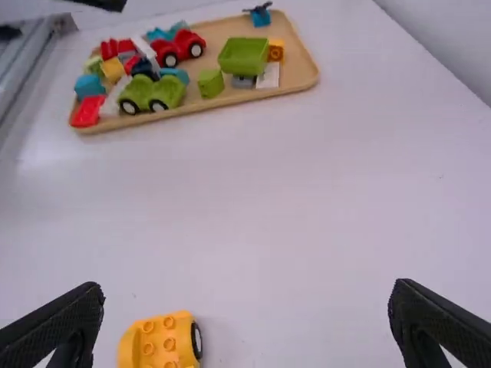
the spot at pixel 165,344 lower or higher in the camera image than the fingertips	lower
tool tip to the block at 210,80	38.4 cm
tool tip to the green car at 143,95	40.1 cm
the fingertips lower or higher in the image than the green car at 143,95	lower
